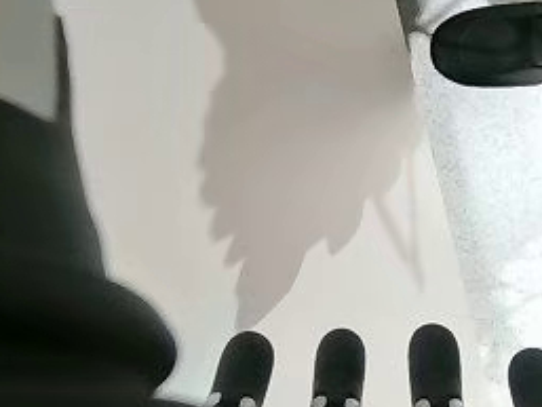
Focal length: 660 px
Q1. Kindly provide the distance between point [462, 106] and point [517, 161]. Report lengths in m. Just the number.
A1. 0.067

Q2. Relative to the camera, is point [462, 106] nearer than point [351, 60]? Reply YES or NO.
A2. NO.

Q3. distance camera point [517, 5]
Report lengths in m. Just the number.
A3. 0.480

Q4. Relative to the camera, is point [355, 49] nearer than point [532, 159]? Reply YES or NO.
A4. YES.

Q5. i need the depth for point [517, 161]
Report lengths in m. Just the number.
A5. 0.551

Q6. how far away is point [157, 60] from the camera in this shot
Report lengths in m. Just the number.
A6. 0.164

Q7. Point [351, 60] is how far from point [532, 159] (m)? Just the number.
A7. 0.285

